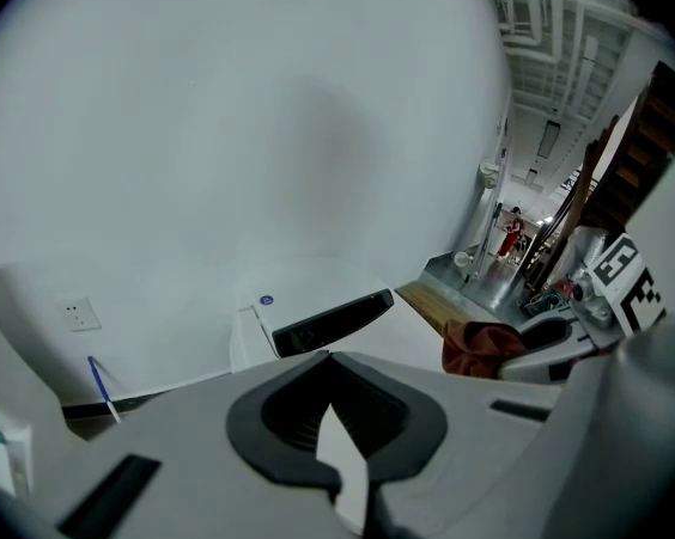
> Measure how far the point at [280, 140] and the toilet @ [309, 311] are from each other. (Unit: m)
0.319 m.
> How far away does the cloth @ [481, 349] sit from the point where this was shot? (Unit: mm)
140 mm.
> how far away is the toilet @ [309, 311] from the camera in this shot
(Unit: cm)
28.1 cm.
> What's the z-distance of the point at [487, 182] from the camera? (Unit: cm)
136.0 cm.
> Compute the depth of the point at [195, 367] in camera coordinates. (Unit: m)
0.414 m.
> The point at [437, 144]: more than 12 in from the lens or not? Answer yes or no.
Yes.
